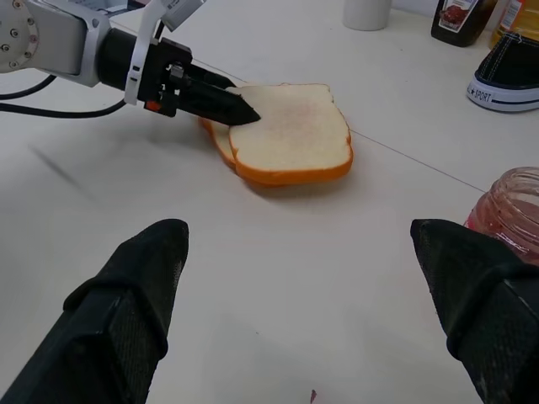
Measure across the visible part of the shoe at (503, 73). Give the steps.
Real size ≈ 7.8 cm
Opposite edges: (503, 36), (503, 110)
Apparent size = 110 - 36 = 74 px
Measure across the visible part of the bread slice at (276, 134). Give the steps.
Real size ≈ 11.1 cm
Opposite edges: (229, 137), (348, 131)
Apparent size = √((348 - 229)² + (137 - 131)²) = 119 px
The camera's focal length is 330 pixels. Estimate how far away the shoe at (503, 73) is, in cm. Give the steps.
Depth = focal length · real size / apparent size = 330 · 7.8 / 74 = 34.8 cm
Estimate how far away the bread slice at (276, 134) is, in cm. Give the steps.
Depth = focal length · real size / apparent size = 330 · 11.1 / 119 = 30.8 cm
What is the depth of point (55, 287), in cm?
22.9
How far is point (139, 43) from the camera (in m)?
0.274
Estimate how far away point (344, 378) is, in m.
0.185
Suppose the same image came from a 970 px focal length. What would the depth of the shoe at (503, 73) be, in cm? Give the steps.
Depth = focal length · real size / apparent size = 970 · 7.8 / 74 = 102.2 cm
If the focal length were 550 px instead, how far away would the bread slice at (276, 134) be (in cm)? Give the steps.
Depth = focal length · real size / apparent size = 550 · 11.1 / 119 = 51.3 cm
